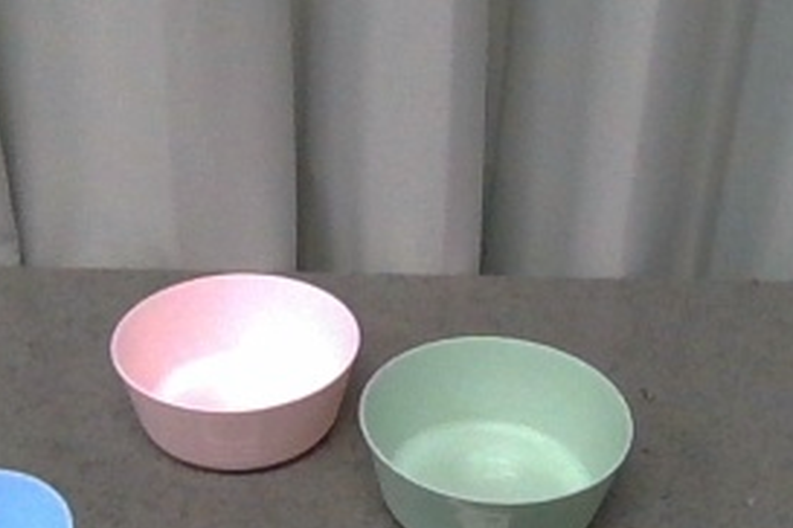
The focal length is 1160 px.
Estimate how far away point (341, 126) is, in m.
0.696
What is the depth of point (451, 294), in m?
0.697
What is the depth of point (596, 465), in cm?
52.1
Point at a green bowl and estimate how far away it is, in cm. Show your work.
Pixel: (498, 436)
Endpoints: (373, 449), (625, 449)
Span in the image = 625 - 373 = 252 px
Actual span ≈ 11.4 cm
Depth = focal length × actual span / span in the image = 1160 × 11.4 / 252 = 52.5 cm
